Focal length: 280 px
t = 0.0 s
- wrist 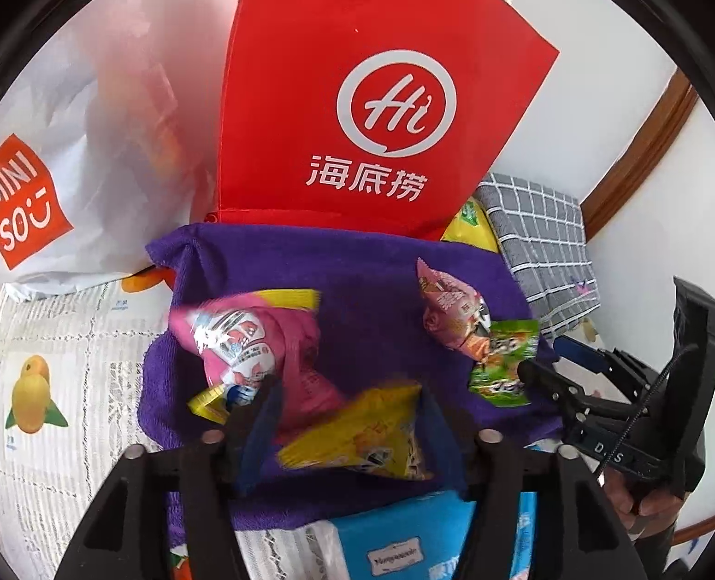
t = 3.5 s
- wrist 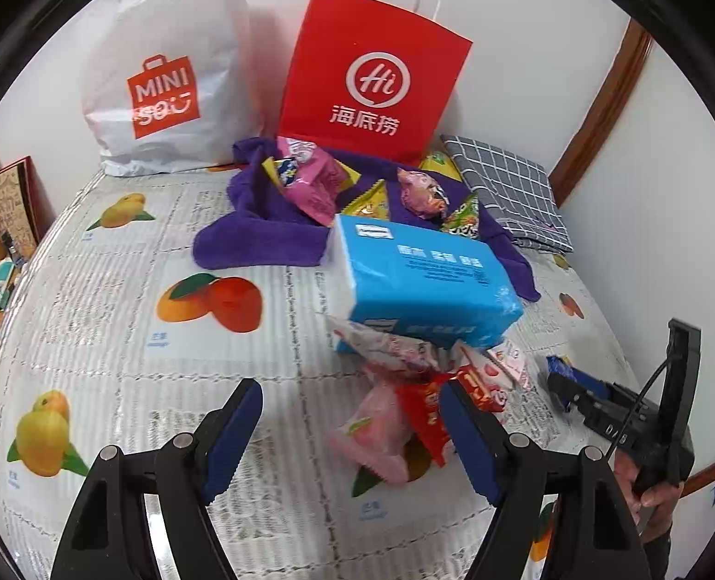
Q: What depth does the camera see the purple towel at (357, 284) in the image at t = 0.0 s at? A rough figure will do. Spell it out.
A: Twenty-five centimetres.
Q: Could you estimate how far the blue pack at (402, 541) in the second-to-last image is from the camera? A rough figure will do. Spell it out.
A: Nine centimetres.
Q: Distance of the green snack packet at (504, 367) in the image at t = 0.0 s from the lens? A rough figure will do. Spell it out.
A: Twenty-one centimetres.
